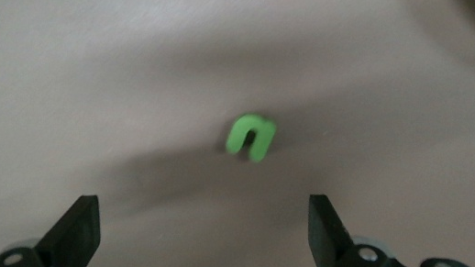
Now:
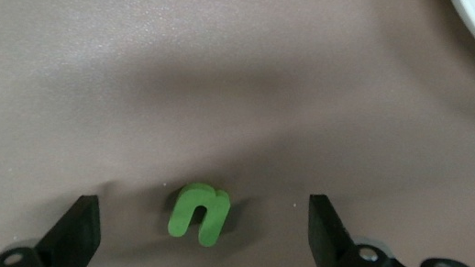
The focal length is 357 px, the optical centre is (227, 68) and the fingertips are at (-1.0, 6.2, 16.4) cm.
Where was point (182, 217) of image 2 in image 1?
[238, 138]
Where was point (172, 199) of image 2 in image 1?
[228, 126]
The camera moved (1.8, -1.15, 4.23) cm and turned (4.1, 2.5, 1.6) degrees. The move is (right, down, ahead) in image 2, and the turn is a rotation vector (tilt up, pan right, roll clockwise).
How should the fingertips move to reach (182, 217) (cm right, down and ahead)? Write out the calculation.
Same point in image 1: (238, 138)
Lens distortion: small
Without the rotation = (238, 138) rotated by (-4.1, -2.5, -1.6) degrees = (225, 165)
Parallax in y = 165 - 217 = -52 px
Pixels from centre = 165 - 68 = 97 px
Depth = (focal length * move down - pixels from centre * move ahead) / parallax = (357 * (-1.15) - 97 * 4.23) / (-52) = (-410.55 - 410.31) / (-52) = -820.86 / (-52) = 15.8 cm
Right of the camera = (x - centre x) * depth / focal length = (182 - 227) * 15.8 / 357 = -2.0 cm
Down from the camera = (y - centre y) * depth / focal length = (217 - 68) * 15.8 / 357 = 6.6 cm
From the fingertips = (right, down, depth) - fingertips = (-2.0, 6.6, 15.8) - (-1.0, 6.2, 16.4) = (-1.0, 0.4, -0.6) cm
Between the fingers? yes
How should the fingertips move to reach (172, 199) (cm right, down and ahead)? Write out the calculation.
Same point in image 1: (228, 126)
Lens distortion: small
Without the rotation = (228, 126) rotated by (-4.1, -2.5, -1.6) degrees = (214, 153)
Parallax in y = 153 - 199 = -46 px
Pixels from centre = 153 - 68 = 85 px
Depth = (focal length * move down - pixels from centre * move ahead) / parallax = (357 * (-1.15) - 85 * 4.23) / (-46) = (-410.55 - 359.55) / (-46) = -770.1 / (-46) = 16.7 cm
Right of the camera = (x - centre x) * depth / focal length = (172 - 227) * 16.7 / 357 = -2.6 cm
Down from the camera = (y - centre y) * depth / focal length = (199 - 68) * 16.7 / 357 = 6.1 cm
From the fingertips = (right, down, depth) - fingertips = (-2.6, 6.1, 16.7) - (-1.0, 6.2, 16.4) = (-1.6, -0.1, 0.3) cm
Between the fingers? yes
